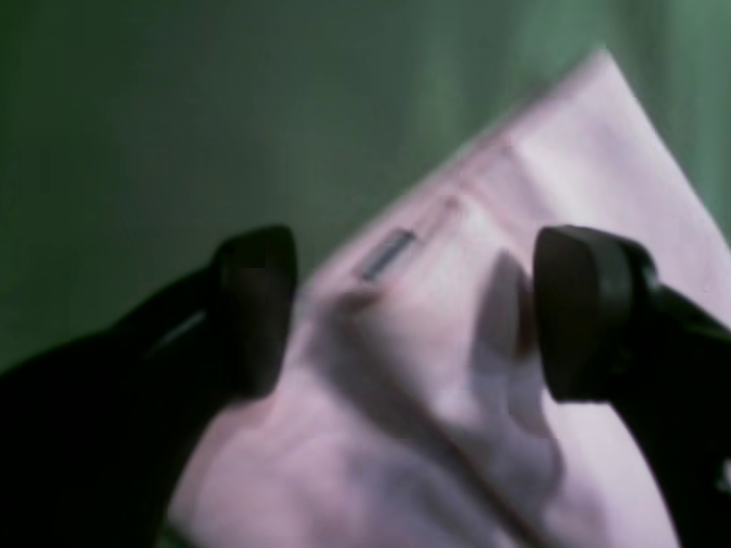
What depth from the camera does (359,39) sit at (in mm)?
129

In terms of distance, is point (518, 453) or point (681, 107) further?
point (681, 107)

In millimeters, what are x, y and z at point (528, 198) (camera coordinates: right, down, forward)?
(52, -24, 127)

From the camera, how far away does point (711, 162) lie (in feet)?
0.468

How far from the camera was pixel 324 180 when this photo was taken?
0.410 ft

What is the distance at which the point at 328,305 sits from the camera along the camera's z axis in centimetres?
11.8

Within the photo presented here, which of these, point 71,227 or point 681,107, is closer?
point 71,227

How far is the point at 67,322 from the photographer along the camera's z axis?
0.116 meters

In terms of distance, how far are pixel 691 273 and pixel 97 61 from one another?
7.82 inches

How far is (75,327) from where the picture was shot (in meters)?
0.116

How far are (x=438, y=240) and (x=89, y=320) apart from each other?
0.313 ft

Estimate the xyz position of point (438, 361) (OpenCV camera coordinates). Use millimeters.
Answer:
(21, 25, 118)

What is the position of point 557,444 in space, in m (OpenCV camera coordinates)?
(0.060, 0.053, 0.121)

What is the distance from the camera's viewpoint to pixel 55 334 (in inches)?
4.53

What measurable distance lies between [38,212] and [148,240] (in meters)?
0.027

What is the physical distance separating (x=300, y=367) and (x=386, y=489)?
43mm

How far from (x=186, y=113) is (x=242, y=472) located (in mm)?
99

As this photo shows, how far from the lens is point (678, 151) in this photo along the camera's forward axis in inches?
5.55

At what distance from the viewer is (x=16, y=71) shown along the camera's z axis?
118mm

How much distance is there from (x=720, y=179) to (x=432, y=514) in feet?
0.528
